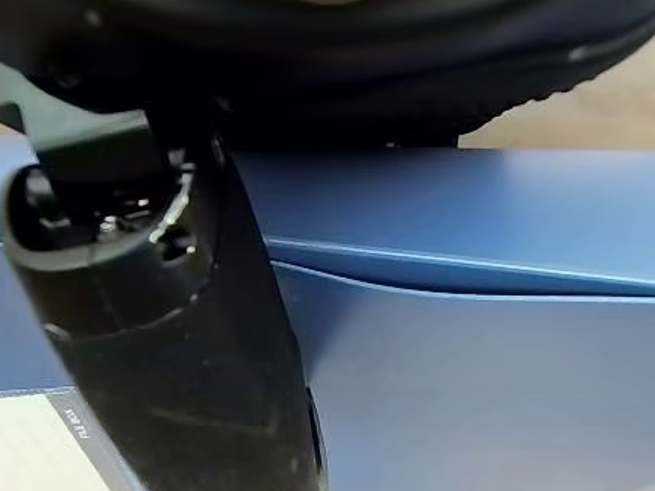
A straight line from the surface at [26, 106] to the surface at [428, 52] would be 51 millimeters long.
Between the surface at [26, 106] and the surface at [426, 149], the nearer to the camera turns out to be the surface at [26, 106].
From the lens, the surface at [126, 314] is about 58 millimeters away.
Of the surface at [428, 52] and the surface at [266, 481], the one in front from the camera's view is the surface at [428, 52].
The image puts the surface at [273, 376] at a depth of 73 millimeters.
